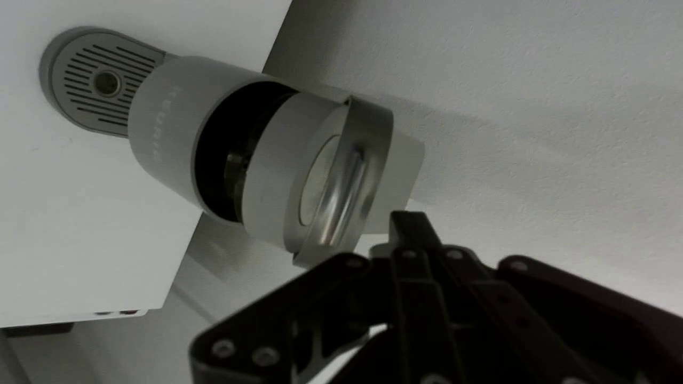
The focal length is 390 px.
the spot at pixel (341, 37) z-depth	840 millimetres
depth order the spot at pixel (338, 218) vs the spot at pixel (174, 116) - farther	the spot at pixel (174, 116)
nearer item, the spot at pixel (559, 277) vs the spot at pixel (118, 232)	the spot at pixel (559, 277)
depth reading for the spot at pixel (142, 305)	588 millimetres
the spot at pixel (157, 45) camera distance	462 millimetres
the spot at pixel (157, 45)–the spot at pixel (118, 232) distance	244 millimetres
